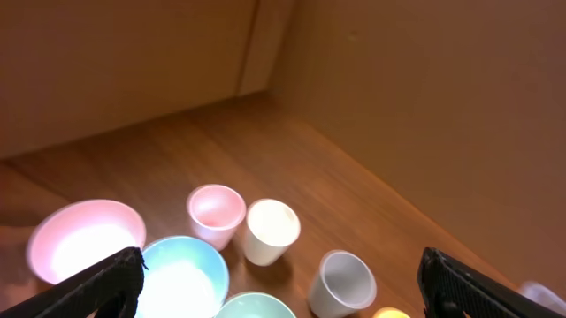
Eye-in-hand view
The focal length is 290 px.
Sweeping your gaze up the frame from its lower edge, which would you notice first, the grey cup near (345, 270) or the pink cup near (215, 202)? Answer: The grey cup.
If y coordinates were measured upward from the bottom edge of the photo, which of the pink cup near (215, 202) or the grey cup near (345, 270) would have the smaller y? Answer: The grey cup.
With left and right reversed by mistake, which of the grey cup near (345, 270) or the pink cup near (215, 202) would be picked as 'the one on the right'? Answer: The pink cup.
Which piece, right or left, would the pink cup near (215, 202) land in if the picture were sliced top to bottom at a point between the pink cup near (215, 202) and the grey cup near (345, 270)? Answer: Left.
